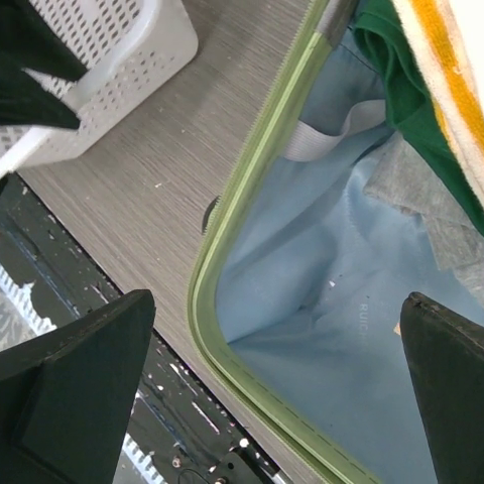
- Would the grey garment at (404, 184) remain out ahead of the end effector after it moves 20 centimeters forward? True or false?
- False.
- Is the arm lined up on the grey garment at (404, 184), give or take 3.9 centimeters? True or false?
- False.
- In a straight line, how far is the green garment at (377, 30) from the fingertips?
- 15 centimeters.
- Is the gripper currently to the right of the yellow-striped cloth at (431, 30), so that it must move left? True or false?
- False.
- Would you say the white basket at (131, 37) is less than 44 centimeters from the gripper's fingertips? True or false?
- True.
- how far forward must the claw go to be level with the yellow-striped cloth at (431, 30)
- 11 centimeters.
